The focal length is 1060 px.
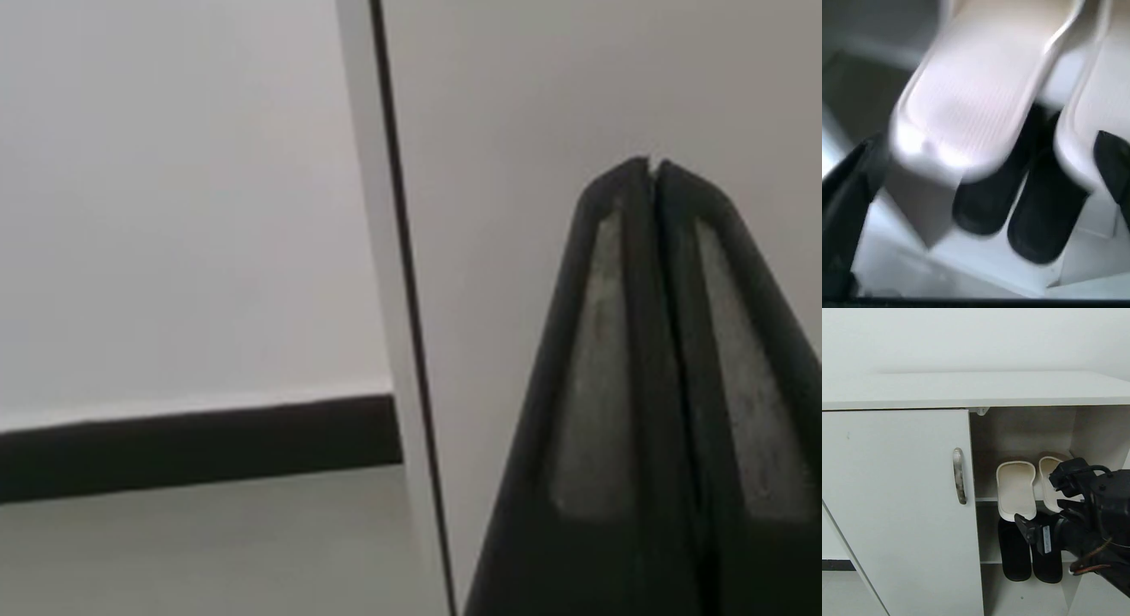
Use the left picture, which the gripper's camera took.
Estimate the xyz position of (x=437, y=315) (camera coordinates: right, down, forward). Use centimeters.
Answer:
(1.0, 0.2, 37.4)

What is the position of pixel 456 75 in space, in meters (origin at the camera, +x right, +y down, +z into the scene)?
(0.014, -0.070, 0.313)

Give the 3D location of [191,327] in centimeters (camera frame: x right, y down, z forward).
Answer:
(-15.9, 1.3, 81.4)

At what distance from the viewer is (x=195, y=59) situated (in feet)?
2.20

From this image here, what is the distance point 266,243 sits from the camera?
0.76m

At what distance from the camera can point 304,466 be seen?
890mm

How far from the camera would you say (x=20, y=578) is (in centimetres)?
86.9

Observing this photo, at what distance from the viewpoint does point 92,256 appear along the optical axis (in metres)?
0.77

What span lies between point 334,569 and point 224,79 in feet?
1.26

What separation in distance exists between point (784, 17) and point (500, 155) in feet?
0.32

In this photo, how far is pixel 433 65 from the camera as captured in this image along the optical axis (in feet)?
1.02

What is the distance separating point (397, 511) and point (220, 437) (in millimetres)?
152

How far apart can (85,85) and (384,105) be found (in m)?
0.42

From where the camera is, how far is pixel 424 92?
31.7 cm

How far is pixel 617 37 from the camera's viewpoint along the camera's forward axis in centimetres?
30.7

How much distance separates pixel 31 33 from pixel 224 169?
141 millimetres

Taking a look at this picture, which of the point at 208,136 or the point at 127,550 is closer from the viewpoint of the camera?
the point at 208,136

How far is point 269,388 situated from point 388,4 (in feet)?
1.91

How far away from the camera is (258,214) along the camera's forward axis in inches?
29.41
